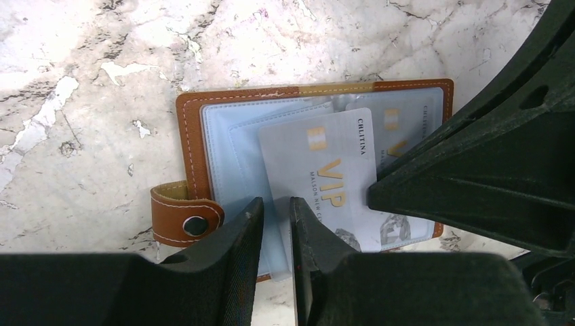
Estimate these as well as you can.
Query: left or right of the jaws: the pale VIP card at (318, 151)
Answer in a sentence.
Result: The pale VIP card at (318, 151) lies to the gripper's right.
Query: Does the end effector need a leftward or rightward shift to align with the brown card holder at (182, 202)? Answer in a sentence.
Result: The brown card holder at (182, 202) lies to the gripper's left.
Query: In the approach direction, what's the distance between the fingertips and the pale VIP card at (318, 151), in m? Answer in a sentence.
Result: The approach depth from the fingertips to the pale VIP card at (318, 151) is about 0.018 metres.
